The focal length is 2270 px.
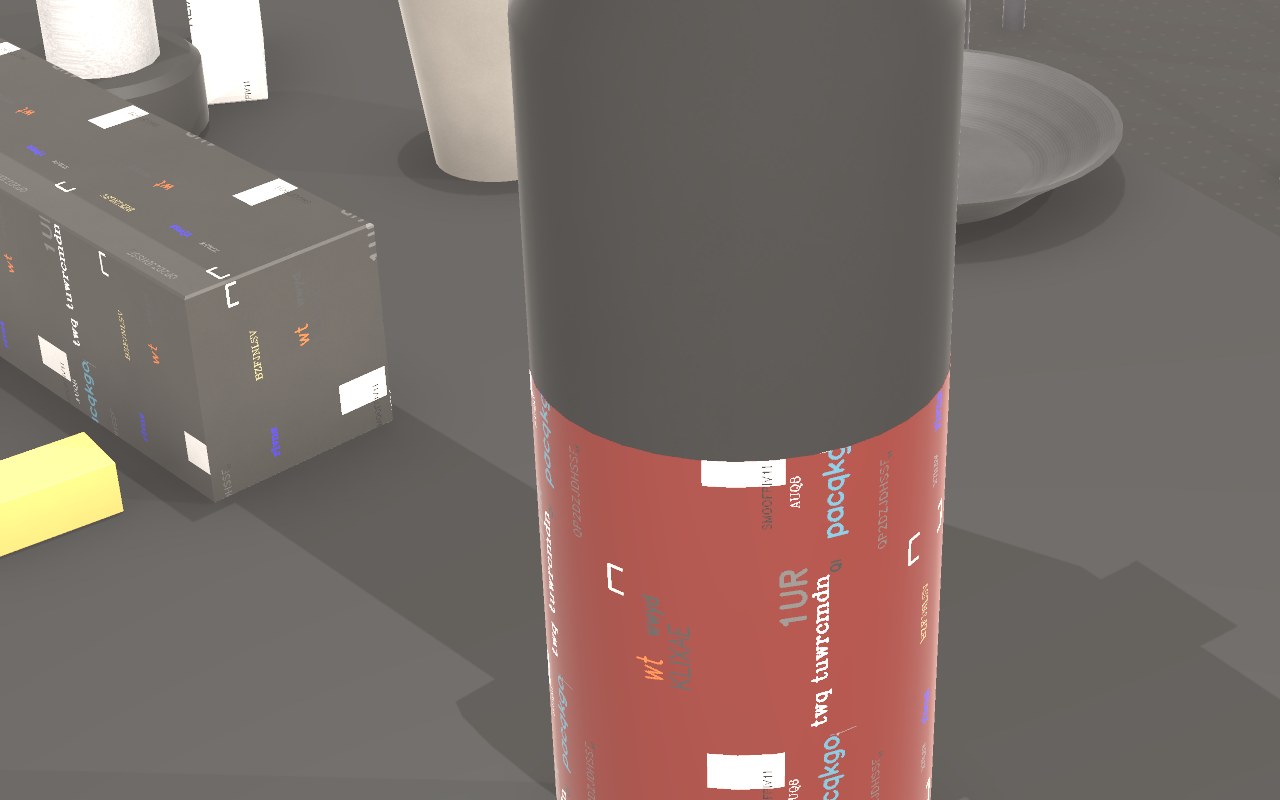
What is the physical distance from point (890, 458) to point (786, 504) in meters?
0.024

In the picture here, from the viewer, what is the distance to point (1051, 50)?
284.0 centimetres

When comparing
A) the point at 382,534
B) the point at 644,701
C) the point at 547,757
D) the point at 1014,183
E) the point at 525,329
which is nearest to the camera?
the point at 644,701

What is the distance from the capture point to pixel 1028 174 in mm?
901

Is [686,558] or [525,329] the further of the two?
[525,329]

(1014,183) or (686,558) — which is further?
(1014,183)

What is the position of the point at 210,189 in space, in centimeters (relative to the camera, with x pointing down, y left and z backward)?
(-6.9, 14.1, -74.6)

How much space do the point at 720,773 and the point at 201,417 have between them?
28.1 cm

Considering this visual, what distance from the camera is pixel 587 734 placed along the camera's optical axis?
492 mm

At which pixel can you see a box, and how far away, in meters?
(180, 286), 0.686 meters

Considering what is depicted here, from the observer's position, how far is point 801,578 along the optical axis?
453 millimetres

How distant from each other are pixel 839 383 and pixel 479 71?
0.483m

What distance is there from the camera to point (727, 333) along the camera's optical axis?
16.66 inches

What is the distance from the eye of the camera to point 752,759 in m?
0.474

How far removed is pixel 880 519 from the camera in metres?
0.455

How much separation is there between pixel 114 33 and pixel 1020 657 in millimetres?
489

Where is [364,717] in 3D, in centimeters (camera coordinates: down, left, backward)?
(8.7, 7.6, -62.1)

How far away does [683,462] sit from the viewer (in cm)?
43.9
